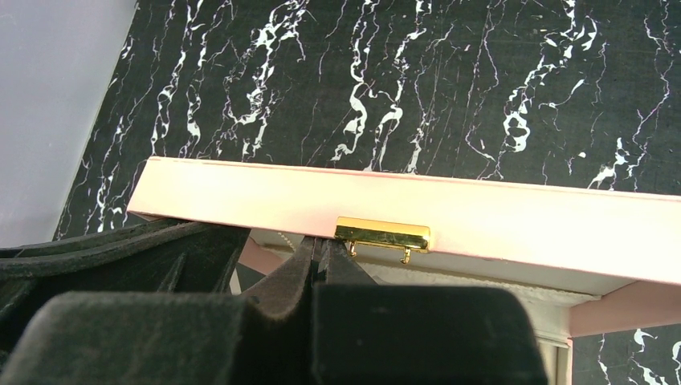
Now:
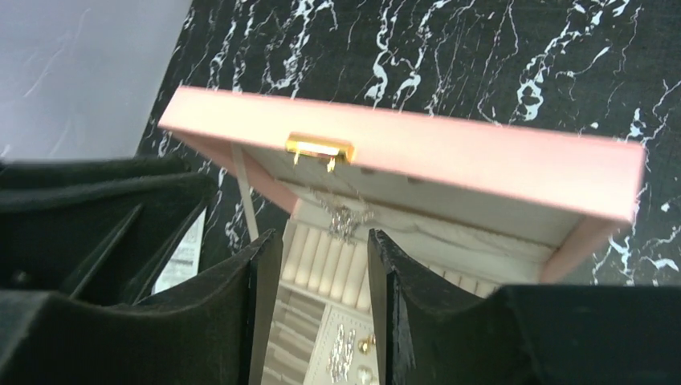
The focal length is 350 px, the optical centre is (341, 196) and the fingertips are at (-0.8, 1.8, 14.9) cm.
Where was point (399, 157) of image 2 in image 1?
[483, 239]
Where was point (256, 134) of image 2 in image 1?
[283, 219]
